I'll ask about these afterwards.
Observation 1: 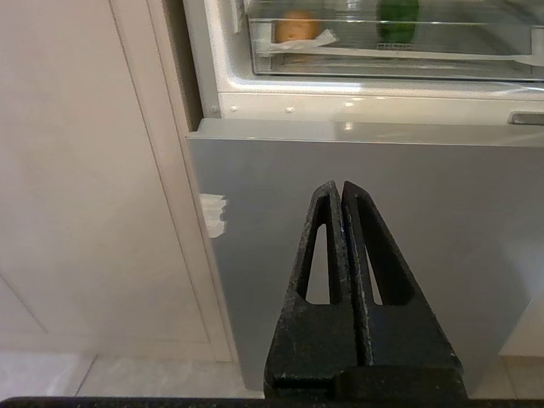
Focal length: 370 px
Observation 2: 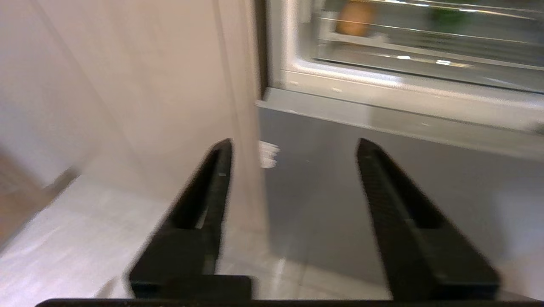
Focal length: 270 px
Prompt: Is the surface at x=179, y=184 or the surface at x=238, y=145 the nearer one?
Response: the surface at x=238, y=145

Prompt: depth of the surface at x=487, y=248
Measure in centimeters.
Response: 67.1 centimeters

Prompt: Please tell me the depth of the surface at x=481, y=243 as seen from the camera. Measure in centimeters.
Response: 66.6 centimeters

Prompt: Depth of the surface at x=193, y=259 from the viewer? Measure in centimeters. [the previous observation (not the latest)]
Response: 79.8 centimeters

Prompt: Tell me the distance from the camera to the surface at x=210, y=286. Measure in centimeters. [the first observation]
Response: 84.8 centimeters

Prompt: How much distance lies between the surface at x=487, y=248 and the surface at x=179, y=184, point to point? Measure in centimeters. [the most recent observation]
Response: 96.2 centimeters

